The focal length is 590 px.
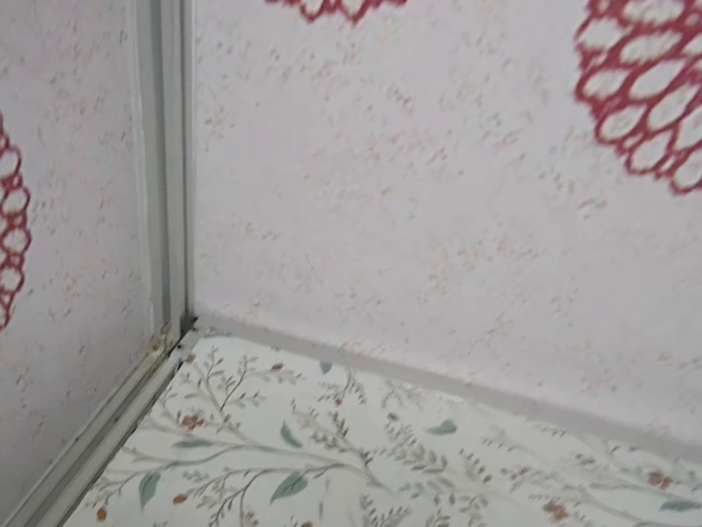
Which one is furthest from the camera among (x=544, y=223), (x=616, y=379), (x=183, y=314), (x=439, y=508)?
(x=183, y=314)

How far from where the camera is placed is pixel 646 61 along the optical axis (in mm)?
420

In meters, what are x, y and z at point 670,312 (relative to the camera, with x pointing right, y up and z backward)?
(0.235, -0.039, -0.485)

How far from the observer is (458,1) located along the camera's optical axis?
0.424m

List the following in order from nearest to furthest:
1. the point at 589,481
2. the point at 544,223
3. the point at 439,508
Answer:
the point at 439,508 < the point at 589,481 < the point at 544,223

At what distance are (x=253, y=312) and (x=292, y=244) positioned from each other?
0.271 ft

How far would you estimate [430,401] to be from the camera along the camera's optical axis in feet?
1.584

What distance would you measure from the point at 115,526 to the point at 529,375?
0.360m

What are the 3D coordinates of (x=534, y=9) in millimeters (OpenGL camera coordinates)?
(111, 148, -419)

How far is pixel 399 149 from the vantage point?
47.1 cm

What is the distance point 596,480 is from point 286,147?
33.2 cm

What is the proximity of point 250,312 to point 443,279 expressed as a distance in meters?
0.184

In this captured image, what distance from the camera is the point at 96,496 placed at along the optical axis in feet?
1.143

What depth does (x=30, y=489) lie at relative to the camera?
388 mm

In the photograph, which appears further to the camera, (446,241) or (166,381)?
(446,241)

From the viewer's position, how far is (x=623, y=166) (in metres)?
0.448

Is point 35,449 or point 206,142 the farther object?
point 206,142

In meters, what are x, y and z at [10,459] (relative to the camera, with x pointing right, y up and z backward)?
(-0.241, -0.129, -0.371)

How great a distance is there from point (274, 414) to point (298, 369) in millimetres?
58

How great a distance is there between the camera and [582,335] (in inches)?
19.91

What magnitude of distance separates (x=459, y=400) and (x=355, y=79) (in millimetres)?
249

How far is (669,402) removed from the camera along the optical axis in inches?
20.23
